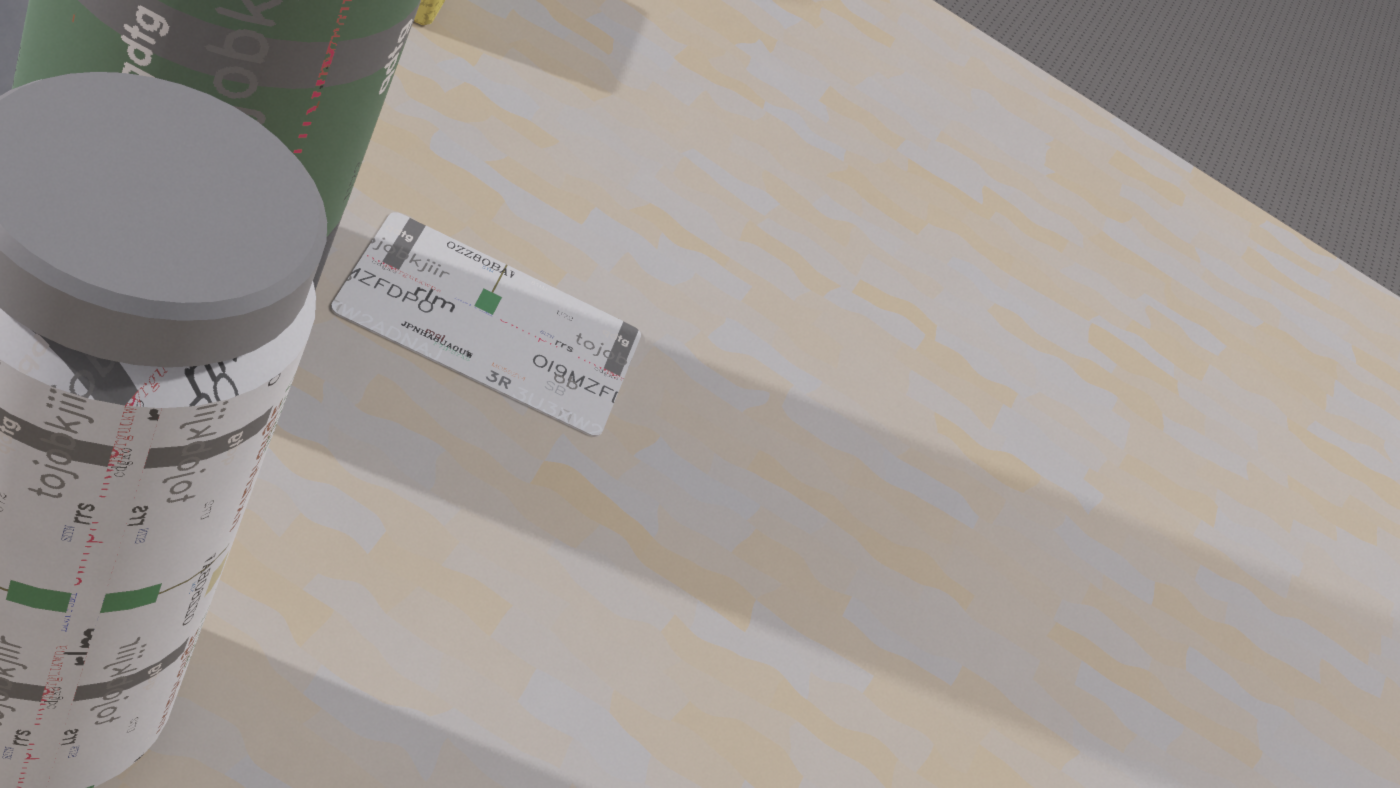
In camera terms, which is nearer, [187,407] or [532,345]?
[187,407]

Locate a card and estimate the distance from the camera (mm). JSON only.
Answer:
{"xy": [489, 323], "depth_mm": 539}

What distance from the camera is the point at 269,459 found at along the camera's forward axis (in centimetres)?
47.0

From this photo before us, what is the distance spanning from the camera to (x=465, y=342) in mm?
529

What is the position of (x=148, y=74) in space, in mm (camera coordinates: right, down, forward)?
(-125, -72, 408)

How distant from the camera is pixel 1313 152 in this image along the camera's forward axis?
2583 millimetres

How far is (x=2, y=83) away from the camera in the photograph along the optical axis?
20.65 inches

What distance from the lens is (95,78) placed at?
0.315 meters

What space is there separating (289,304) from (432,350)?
0.218m

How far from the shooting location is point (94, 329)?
0.286 m

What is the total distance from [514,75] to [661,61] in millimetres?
69

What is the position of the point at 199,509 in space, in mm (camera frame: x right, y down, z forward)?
(-90, 21, 325)

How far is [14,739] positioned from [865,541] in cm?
26.2

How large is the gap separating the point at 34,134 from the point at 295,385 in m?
0.196

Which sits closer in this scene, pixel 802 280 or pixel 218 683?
pixel 218 683

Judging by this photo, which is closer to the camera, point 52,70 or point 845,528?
point 52,70

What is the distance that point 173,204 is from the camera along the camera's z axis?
302 millimetres

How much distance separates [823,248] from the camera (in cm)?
63.8
